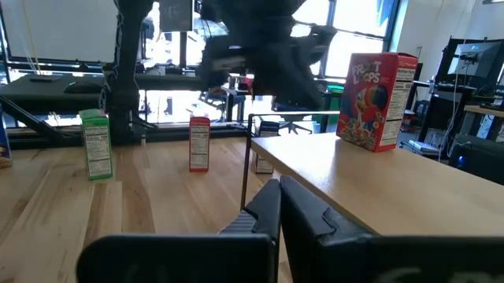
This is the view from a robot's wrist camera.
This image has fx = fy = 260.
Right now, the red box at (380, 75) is 26.4 centimetres from the gripper tips.
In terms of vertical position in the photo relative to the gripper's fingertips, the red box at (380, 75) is further up.
